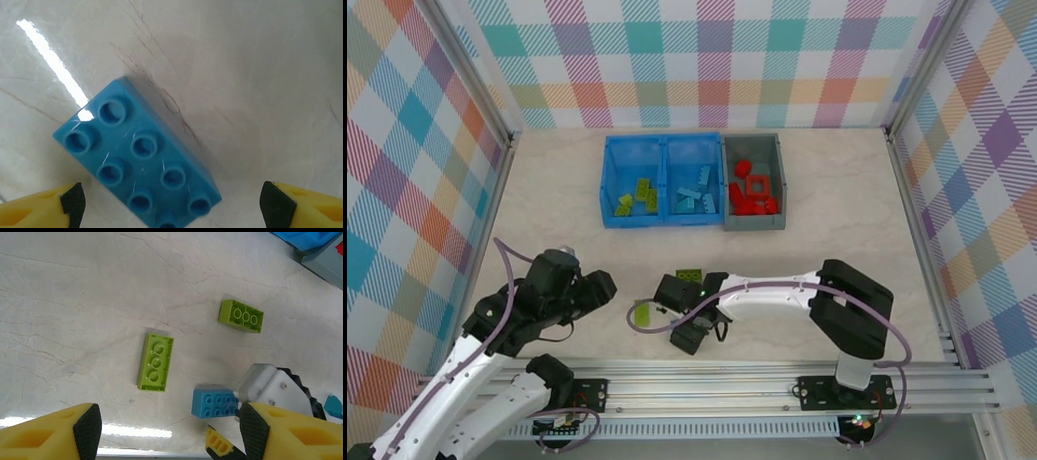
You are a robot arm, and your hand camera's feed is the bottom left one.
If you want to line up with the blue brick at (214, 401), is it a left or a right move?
I'm going with right.
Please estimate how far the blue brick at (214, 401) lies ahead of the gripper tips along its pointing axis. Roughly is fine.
About 0.15 metres.
